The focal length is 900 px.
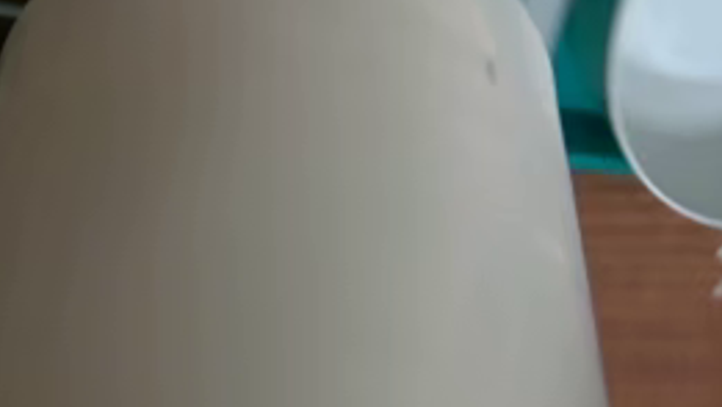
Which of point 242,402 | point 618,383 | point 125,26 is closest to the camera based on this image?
point 242,402

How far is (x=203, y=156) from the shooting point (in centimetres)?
7.2

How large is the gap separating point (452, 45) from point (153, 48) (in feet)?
0.093

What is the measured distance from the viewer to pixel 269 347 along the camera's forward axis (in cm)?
6.4

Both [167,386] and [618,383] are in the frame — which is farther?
[618,383]

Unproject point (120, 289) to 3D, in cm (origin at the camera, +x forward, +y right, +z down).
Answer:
(6.6, -1.8, 0.6)

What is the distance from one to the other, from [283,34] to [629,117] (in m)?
0.222

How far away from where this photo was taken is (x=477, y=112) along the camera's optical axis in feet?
0.280

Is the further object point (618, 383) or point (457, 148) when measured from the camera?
point (618, 383)

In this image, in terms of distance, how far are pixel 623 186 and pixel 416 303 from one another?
25.9 centimetres

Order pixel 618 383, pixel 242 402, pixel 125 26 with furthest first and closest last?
pixel 618 383
pixel 125 26
pixel 242 402

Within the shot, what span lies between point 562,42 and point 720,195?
0.209 feet

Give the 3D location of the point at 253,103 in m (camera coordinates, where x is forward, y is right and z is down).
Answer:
(0.075, -0.009, -0.008)

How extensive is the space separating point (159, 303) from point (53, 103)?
0.085ft

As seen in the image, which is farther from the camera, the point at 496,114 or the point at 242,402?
the point at 496,114

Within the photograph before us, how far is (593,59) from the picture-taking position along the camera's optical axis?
262mm

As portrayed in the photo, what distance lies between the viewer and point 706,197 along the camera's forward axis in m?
0.271

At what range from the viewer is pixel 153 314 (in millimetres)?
65

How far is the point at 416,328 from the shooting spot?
0.226 feet

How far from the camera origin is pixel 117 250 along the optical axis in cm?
6.8

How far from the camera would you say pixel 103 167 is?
0.240ft

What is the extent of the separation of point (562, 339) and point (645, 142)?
21.3 centimetres

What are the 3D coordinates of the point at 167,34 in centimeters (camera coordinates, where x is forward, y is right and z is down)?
(8.0, -1.8, -1.5)
